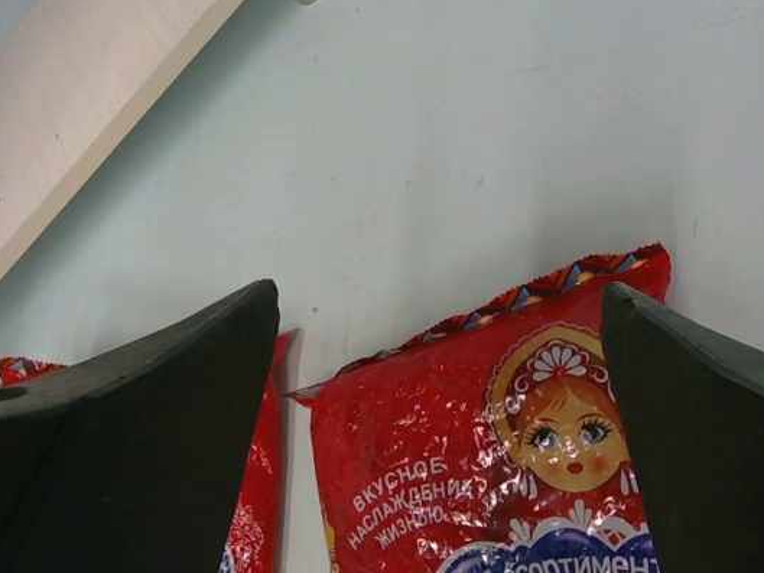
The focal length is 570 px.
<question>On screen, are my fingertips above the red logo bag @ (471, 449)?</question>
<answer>yes</answer>
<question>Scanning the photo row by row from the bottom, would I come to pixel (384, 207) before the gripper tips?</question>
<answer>no</answer>
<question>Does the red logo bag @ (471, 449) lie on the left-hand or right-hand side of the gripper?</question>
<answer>right</answer>
